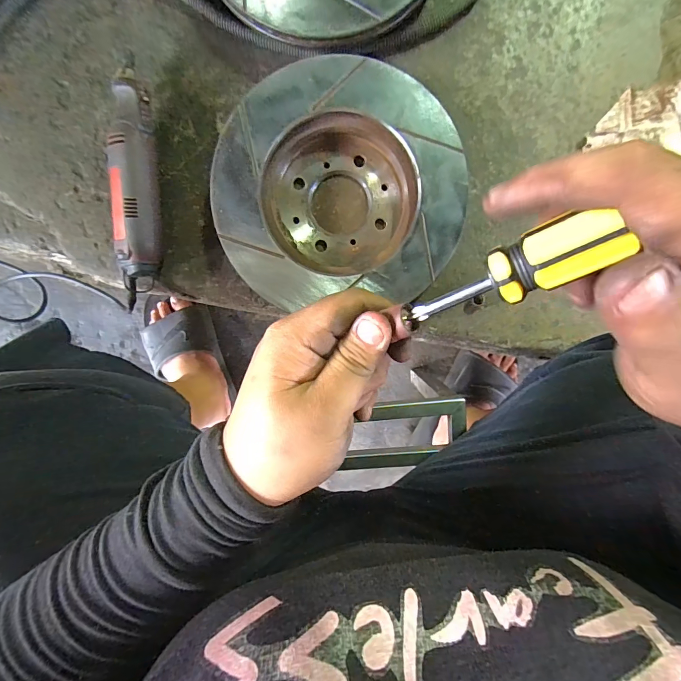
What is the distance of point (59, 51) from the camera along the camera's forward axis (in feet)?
1.27

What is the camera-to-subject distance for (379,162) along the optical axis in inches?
15.61

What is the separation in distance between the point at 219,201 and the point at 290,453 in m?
0.30

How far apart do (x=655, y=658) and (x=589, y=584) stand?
3.1 cm

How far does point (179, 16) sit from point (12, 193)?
0.865 feet

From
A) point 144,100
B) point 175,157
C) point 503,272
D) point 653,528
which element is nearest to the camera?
point 503,272

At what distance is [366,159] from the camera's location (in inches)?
15.67

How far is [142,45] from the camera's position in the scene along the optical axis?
1.261ft

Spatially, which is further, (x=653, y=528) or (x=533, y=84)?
(x=533, y=84)

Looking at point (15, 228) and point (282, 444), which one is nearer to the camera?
point (282, 444)

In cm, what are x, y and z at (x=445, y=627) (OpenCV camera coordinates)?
(4.5, 12.2, 15.5)

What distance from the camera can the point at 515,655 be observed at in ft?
0.47

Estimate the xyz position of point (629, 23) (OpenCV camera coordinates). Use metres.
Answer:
(0.308, -0.338, 0.390)

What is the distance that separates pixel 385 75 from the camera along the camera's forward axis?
1.142ft

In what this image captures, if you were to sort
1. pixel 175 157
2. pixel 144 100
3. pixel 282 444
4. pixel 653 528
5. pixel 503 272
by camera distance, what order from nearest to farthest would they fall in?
1. pixel 503 272
2. pixel 282 444
3. pixel 653 528
4. pixel 144 100
5. pixel 175 157

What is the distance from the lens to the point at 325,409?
150mm

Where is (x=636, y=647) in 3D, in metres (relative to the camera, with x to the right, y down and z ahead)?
(0.114, 0.119, 0.141)

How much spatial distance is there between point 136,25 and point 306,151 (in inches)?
8.60

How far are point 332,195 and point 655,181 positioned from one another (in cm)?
34.7

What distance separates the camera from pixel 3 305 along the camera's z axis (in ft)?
2.03

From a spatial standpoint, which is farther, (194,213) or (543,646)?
(194,213)

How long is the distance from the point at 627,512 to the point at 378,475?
471 millimetres

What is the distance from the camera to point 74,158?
40.0cm
